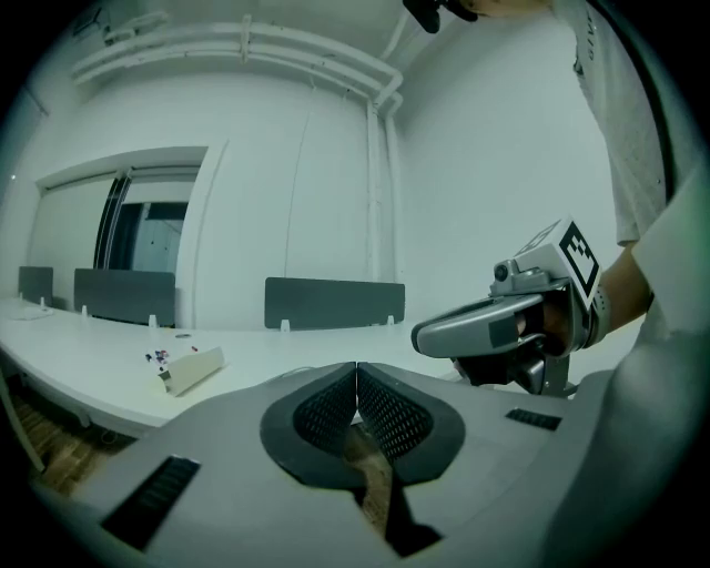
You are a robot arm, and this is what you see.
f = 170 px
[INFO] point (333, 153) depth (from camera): 105.2 cm.
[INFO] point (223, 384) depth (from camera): 26.8 cm.
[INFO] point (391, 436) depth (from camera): 6.6 cm.
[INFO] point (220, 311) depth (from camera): 71.6 cm.
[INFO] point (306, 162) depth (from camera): 96.1 cm.
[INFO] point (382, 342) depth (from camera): 64.9 cm.
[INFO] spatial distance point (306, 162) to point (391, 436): 130.0 cm.
